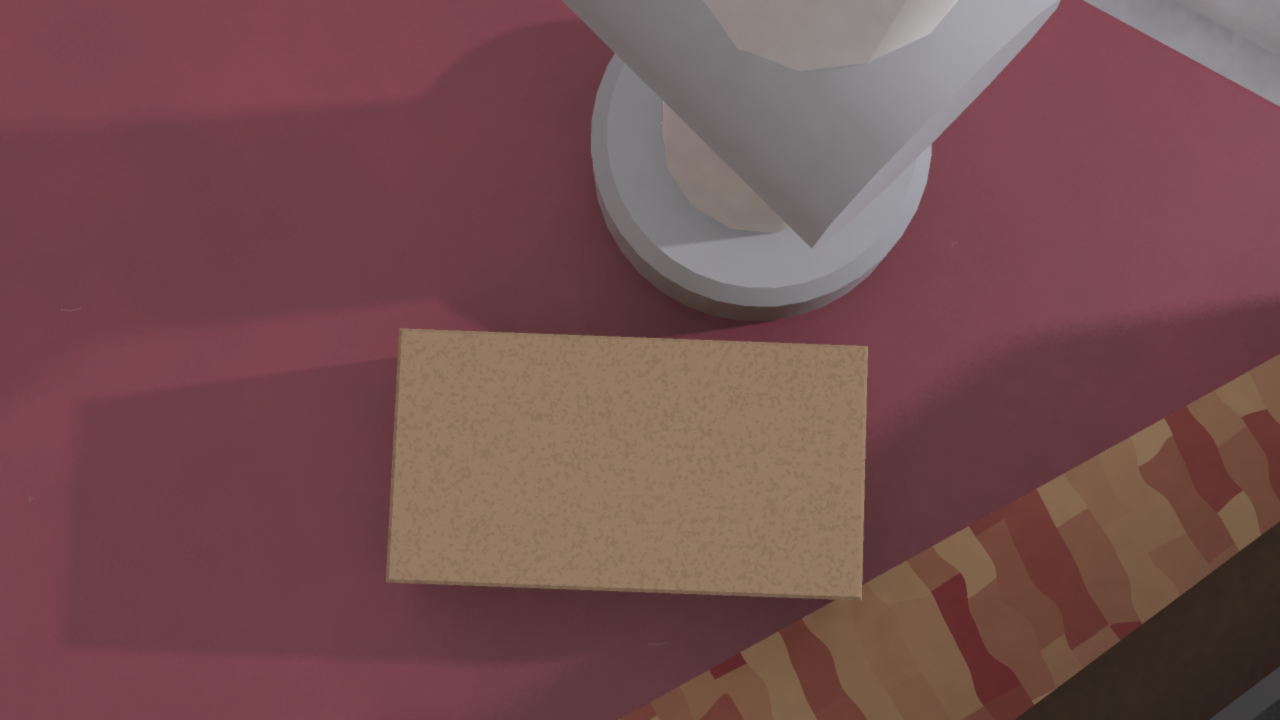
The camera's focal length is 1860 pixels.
Relative to the camera, pixel [30, 688] sits at a depth of 47cm.
Measured from the camera, pixel [568, 498] is 43cm away.
The estimated depth of pixel [1064, 282] from the camera is 49cm.
The camera is separated from pixel [339, 160] by 49cm.
